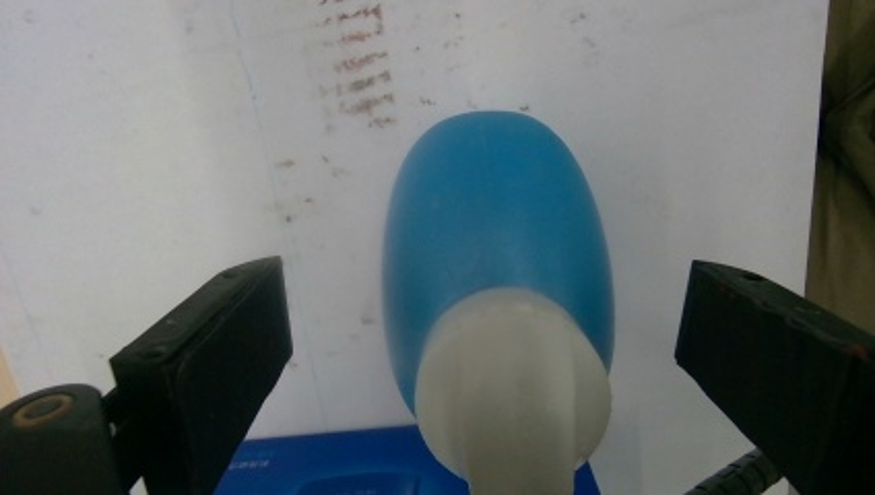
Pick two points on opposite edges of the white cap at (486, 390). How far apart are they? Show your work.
Physical span ≈ 3.2 cm
Endpoints: (415, 390), (609, 390)
Span in pixels = 609 − 415 = 194 px
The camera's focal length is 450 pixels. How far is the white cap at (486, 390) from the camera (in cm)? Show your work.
Depth = focal length × physical span / span in pixels = 450 × 3.2 / 194 = 7.4 cm
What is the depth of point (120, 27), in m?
0.241
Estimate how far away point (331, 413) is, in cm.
29.3
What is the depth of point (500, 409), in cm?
6.8
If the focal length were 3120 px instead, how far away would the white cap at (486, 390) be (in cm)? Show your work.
Depth = focal length × physical span / span in pixels = 3120 × 3.2 / 194 = 51.5 cm
